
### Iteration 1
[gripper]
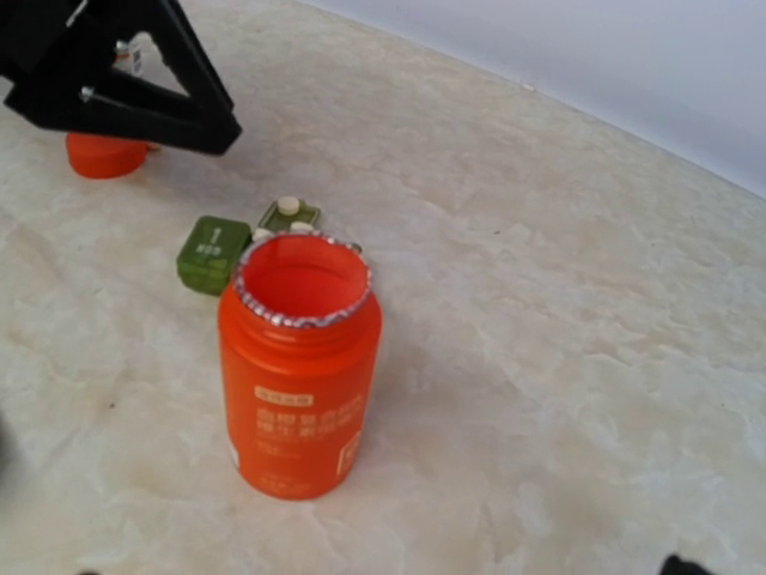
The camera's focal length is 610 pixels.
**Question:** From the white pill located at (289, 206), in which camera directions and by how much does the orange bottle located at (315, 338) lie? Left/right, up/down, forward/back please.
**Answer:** right 3.3 cm; down 6.1 cm; back 17.3 cm


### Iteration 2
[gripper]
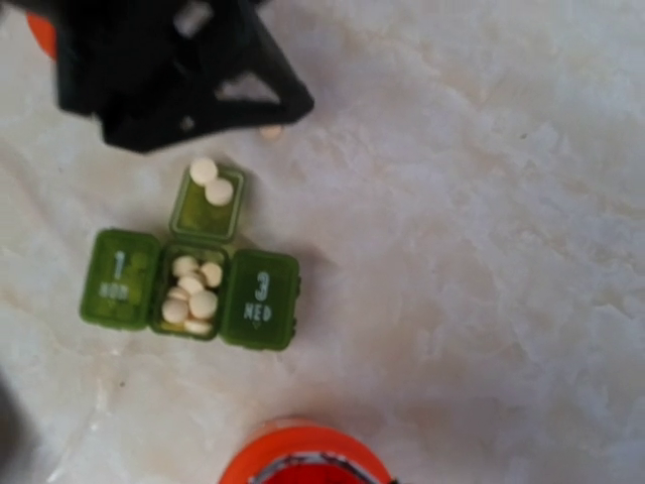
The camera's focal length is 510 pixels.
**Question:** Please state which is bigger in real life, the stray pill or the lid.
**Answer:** the lid

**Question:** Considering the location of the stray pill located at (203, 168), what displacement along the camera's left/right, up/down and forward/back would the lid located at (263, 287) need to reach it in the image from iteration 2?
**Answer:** left 3.1 cm; up 5.2 cm; forward 2.4 cm

